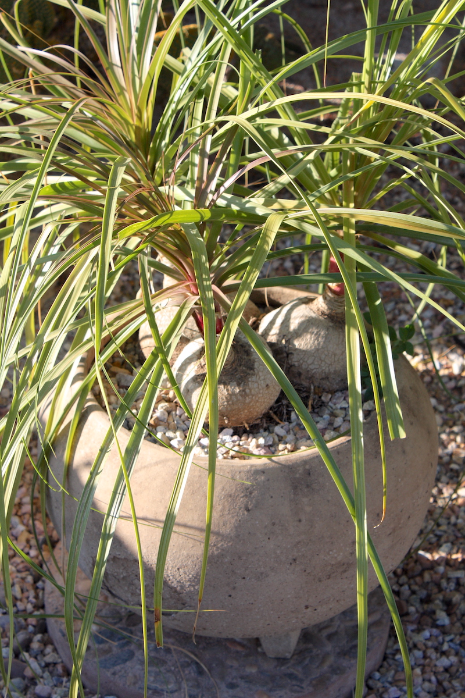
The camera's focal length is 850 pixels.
1. Quick one: is the swollen caudex located at (233, 381) under 9.2 inches wide?
Yes
2. Which one's nearer, the concrete planter located at (257, 524) or the pot foot located at (280, 644)? Tell me briefly.
The concrete planter is nearer the lens.
3. Let me know the depth of the swollen caudex located at (233, 381). Tell me briefly.
About 39.7 inches.
